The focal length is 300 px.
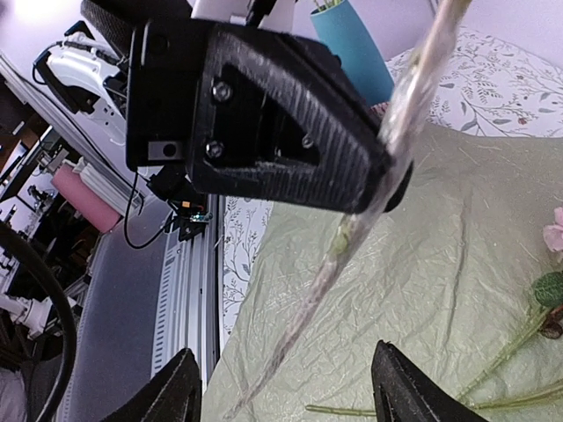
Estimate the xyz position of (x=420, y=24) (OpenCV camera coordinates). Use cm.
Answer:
(36.2, -49.2, 63.3)

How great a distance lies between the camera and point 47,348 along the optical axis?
0.771m

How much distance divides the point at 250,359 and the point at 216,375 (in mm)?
56

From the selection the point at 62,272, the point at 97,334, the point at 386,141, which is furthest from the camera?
the point at 62,272

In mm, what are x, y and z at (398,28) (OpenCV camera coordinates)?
(298, -468, 637)

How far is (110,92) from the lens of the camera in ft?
0.765

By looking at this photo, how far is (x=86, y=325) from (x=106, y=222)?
0.377 metres

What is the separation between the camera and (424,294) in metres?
0.279

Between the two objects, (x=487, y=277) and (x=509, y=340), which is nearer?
(x=509, y=340)

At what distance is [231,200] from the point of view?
0.597 meters

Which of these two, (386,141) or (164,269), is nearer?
(386,141)

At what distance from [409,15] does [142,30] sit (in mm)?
785

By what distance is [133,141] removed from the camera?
0.109 metres

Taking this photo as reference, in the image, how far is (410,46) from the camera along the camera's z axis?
0.668m

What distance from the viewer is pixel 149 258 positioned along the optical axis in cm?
63.4

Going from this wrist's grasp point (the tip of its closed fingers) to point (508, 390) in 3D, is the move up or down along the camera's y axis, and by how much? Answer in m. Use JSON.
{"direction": "down", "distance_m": 0.105}

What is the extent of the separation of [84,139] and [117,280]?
42.1 centimetres

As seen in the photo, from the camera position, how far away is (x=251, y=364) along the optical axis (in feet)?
1.102

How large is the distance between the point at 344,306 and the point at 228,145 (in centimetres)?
26.1

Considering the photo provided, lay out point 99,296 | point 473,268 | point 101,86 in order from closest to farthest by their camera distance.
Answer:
point 101,86, point 473,268, point 99,296

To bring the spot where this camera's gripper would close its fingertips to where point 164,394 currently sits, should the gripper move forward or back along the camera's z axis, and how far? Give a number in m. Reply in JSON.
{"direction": "back", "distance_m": 0.029}

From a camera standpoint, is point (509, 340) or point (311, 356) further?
point (311, 356)

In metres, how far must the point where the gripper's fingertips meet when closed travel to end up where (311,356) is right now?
0.238

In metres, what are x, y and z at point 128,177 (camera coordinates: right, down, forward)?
(-0.475, -0.100, 0.836)

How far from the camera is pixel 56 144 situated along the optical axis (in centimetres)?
80.6

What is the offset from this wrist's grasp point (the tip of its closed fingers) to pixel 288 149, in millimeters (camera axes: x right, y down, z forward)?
(1, -75, 20)

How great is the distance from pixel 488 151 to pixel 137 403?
431 mm
